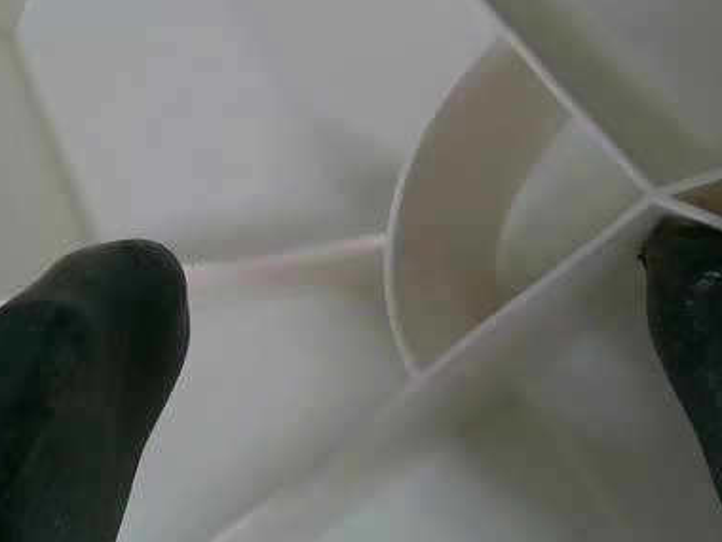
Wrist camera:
Of the point at (x=643, y=221) and the point at (x=71, y=303), the one with the larger depth is the point at (x=643, y=221).
Checking the point at (x=669, y=316) against the point at (x=65, y=447), the one with less depth is the point at (x=65, y=447).
From the lens, the point at (x=266, y=183) is about 14.7 cm away.
By my estimate, the point at (x=371, y=96) is 13.7 cm from the camera.
The point at (x=420, y=449) appears at a camera distance of 12.1 cm.
Measured in 3D, the distance from the point at (x=420, y=449) to the point at (x=65, y=447) is 6.6 cm.
